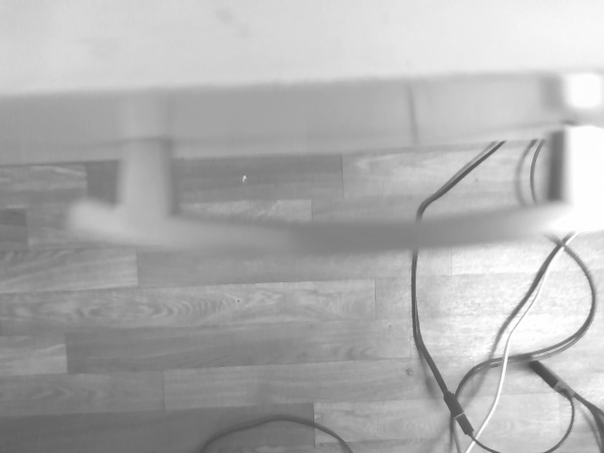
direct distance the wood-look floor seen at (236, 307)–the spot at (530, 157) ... 20.3 inches
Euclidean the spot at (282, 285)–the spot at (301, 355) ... 4.6 inches
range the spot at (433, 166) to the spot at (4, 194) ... 26.2 inches
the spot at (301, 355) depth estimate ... 35.9 inches
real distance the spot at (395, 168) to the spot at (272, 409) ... 16.9 inches
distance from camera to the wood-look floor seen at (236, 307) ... 35.6 inches
